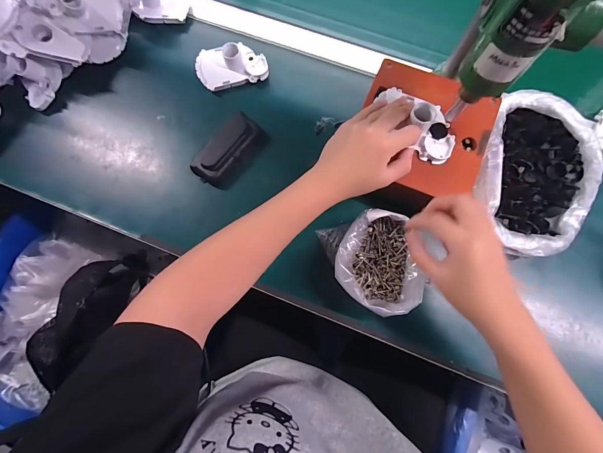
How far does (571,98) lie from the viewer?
840 millimetres

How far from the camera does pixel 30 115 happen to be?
0.45 m

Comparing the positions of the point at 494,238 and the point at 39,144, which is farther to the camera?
the point at 39,144

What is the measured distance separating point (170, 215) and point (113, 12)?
0.953 ft

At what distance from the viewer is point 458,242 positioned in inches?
10.44

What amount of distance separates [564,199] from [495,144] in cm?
13.0

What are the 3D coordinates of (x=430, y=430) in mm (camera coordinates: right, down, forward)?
(217, 341, 515)

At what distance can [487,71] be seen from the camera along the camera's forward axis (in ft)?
0.78

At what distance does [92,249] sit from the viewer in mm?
601

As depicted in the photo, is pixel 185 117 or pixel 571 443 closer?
pixel 571 443

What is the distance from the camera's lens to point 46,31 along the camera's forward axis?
0.42 metres

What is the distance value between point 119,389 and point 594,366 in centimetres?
50.9

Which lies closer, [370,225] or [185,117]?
[370,225]

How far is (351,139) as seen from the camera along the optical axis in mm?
320

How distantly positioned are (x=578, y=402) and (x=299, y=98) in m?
0.45

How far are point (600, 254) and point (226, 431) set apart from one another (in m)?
0.48

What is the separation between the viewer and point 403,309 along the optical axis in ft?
1.10

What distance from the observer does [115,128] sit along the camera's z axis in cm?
44.5

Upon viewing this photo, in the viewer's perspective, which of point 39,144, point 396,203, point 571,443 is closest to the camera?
point 571,443

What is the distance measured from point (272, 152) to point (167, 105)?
0.18m

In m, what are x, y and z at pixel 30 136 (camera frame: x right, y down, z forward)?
(-0.392, -0.131, 0.446)

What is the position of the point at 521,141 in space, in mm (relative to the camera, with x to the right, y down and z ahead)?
(282, -110, 394)

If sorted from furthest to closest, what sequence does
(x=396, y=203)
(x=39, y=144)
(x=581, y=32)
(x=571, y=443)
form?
(x=39, y=144) → (x=396, y=203) → (x=571, y=443) → (x=581, y=32)
